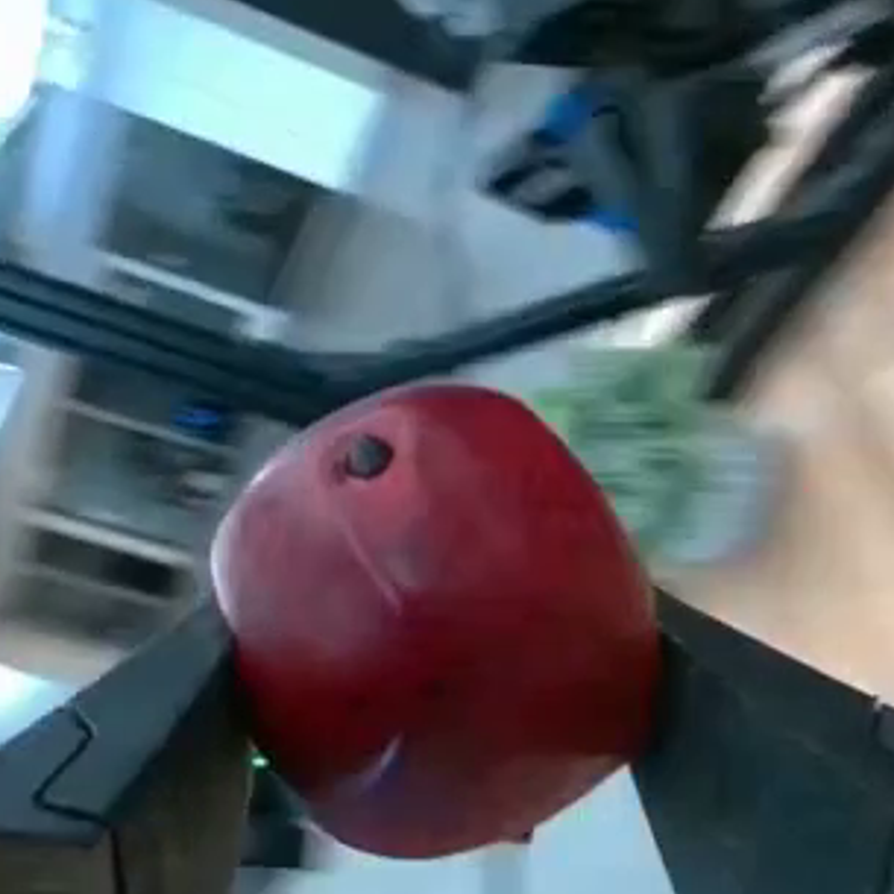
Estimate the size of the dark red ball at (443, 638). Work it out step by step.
Physical size ≈ 4.2 cm
Edge pixels: (312, 428), (552, 814)
Apparent size = √((552 - 312)² + (814 - 428)²) = 455 px
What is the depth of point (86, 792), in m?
0.061
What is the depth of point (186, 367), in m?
0.600
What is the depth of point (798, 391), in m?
0.541
